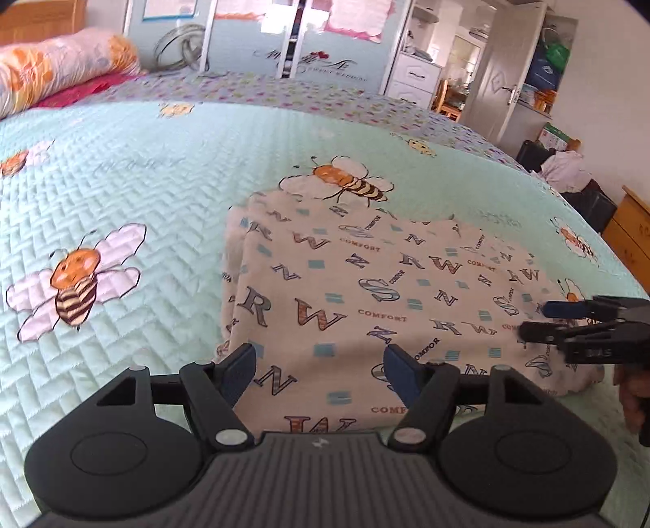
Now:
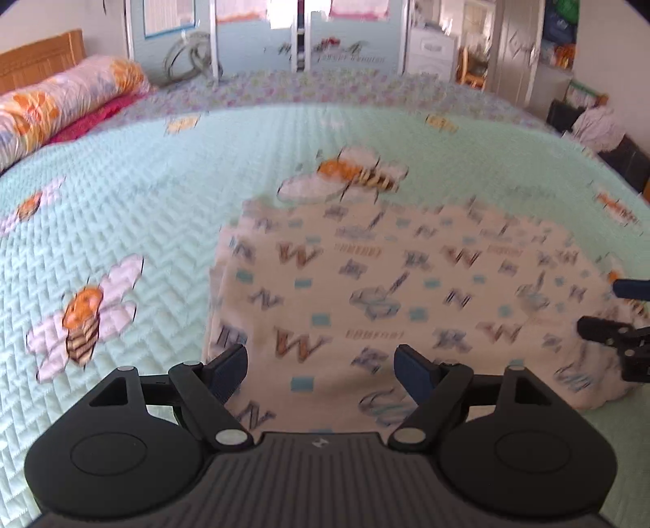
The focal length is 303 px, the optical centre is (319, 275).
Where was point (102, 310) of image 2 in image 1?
[99, 272]
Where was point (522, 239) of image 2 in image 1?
[495, 255]
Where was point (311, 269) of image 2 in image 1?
[322, 254]
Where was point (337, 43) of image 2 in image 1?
[326, 57]
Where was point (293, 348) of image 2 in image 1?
[313, 319]
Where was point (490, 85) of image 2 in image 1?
[465, 117]
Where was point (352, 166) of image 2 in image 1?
[344, 174]
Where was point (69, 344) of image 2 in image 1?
[59, 304]
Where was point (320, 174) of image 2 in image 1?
[315, 177]
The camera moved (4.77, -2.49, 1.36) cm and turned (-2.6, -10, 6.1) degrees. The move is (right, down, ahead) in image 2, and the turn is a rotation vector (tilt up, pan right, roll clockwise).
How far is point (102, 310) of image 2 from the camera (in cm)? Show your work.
Same point in image 1: (99, 272)
Lens distortion: too large to triangulate
Depth ≈ 21.1 cm
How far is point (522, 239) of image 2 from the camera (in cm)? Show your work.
Same point in image 1: (495, 255)
Lens distortion: too large to triangulate
Depth ≈ 26.0 cm
